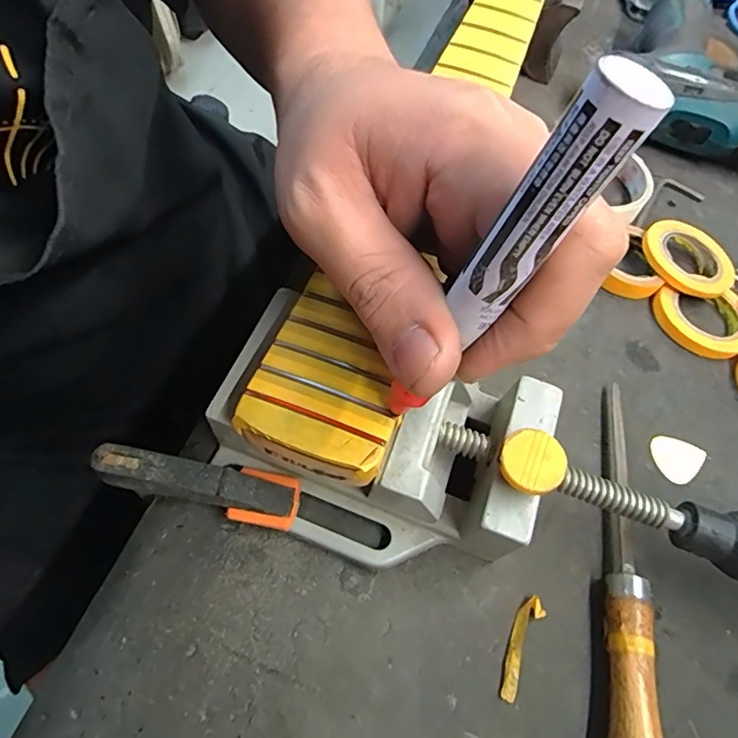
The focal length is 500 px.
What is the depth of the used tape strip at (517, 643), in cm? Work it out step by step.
Edges: (537, 596), (501, 699)
Real size ≈ 4.5 cm
Size in pixels = √((537 - 501)² + (699 - 596)²) = 109 px
Depth = focal length · real size / size in pixels = 500 · 4.5 / 109 = 20.6 cm
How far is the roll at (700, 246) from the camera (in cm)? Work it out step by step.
Edges: (652, 223), (723, 294)
Real size ≈ 6.3 cm
Size in pixels = √((723 - 652)² + (294 - 223)²) = 100 px
Depth = focal length · real size / size in pixels = 500 · 6.3 / 100 = 31.5 cm
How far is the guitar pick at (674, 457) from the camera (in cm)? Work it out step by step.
Edges: (649, 444), (700, 470)
Real size ≈ 2.9 cm
Size in pixels = √((700 - 649)² + (470 - 444)²) = 57 px
Depth = focal length · real size / size in pixels = 500 · 2.9 / 57 = 25.4 cm
